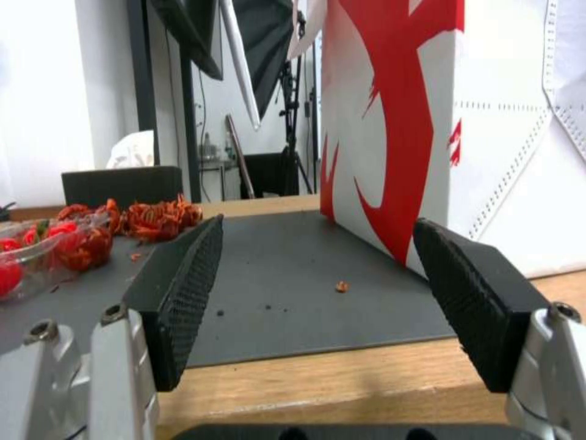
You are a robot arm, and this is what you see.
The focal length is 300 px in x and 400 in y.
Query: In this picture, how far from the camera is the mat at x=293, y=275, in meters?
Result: around 0.246 m
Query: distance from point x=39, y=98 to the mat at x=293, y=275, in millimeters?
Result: around 762 mm
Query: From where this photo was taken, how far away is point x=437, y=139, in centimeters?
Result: around 20.3 cm
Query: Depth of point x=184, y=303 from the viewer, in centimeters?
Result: around 9.7 cm
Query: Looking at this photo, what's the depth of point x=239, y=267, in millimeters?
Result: around 277 mm
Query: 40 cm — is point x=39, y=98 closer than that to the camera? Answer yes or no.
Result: no
